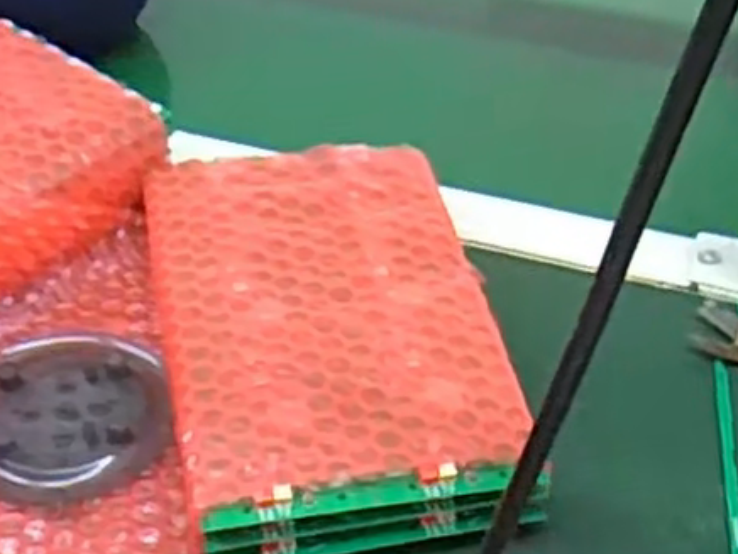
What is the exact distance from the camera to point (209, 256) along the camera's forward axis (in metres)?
0.472

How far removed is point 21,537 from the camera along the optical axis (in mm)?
402

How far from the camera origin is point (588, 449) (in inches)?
18.36

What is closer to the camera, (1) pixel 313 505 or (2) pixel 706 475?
(1) pixel 313 505

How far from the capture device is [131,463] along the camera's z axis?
1.403 ft

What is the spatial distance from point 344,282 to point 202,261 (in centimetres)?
6.1

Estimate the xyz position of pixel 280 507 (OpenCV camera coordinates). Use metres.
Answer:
(-0.031, 0.080, 0.382)

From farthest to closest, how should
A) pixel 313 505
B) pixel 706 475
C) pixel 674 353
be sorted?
pixel 674 353, pixel 706 475, pixel 313 505

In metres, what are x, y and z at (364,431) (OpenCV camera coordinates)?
(-0.002, 0.056, 0.400)

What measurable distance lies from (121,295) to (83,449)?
0.315 feet

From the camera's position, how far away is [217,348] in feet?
1.415

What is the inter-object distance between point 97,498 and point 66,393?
54 mm

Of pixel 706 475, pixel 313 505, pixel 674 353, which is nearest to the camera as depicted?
pixel 313 505

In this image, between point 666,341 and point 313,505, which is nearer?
point 313,505

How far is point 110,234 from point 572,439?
23.3 cm

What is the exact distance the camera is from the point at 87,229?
1.704ft

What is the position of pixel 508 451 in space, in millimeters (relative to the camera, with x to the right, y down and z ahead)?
(51, 63, 400)

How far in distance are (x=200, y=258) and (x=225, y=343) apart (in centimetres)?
5.3

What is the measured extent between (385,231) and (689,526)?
0.177 m

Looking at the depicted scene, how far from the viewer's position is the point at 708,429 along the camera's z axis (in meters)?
0.464

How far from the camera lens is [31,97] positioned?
0.526 meters

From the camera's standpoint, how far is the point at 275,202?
503mm
